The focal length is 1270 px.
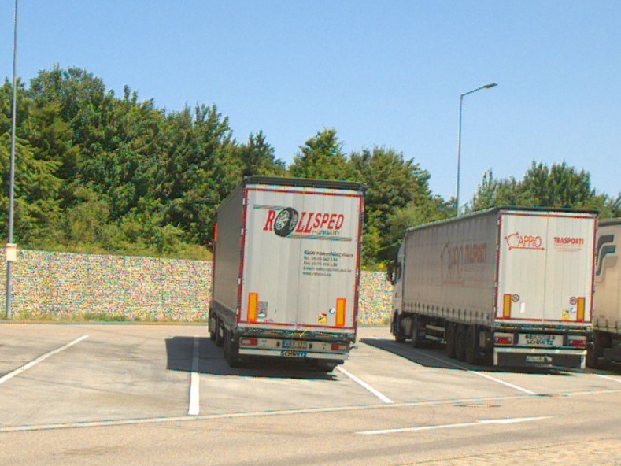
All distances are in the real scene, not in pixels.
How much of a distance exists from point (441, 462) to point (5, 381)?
12.6 meters

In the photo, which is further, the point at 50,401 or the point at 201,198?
the point at 201,198

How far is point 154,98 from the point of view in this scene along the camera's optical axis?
59.2 m

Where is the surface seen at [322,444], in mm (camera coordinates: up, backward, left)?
(-2293, -14434, -135)

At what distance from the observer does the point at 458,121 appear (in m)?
70.3

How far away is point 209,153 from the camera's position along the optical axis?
202ft

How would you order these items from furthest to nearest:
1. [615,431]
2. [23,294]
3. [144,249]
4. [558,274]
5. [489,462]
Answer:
1. [144,249]
2. [23,294]
3. [558,274]
4. [615,431]
5. [489,462]

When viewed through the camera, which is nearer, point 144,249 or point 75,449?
point 75,449

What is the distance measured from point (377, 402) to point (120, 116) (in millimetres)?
37586

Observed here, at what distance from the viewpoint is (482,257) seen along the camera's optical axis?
112 feet

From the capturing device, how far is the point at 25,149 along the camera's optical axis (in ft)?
174

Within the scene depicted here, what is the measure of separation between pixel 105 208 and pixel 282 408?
36.6 metres

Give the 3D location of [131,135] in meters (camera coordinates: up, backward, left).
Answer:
(4.24, -58.07, 8.22)

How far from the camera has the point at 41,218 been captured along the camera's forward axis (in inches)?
2051

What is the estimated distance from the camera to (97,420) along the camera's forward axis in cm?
1724

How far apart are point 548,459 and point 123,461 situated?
4.15 m

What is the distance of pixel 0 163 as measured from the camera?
5123 cm

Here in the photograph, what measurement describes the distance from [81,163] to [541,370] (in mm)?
28878

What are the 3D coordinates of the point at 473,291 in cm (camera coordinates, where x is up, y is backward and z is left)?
(-154, -3487, -441)

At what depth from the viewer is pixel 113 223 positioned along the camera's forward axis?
181 ft

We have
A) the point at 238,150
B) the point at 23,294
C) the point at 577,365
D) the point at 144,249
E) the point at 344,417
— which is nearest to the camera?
the point at 344,417

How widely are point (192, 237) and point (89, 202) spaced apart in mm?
6742

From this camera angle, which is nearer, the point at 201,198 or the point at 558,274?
the point at 558,274
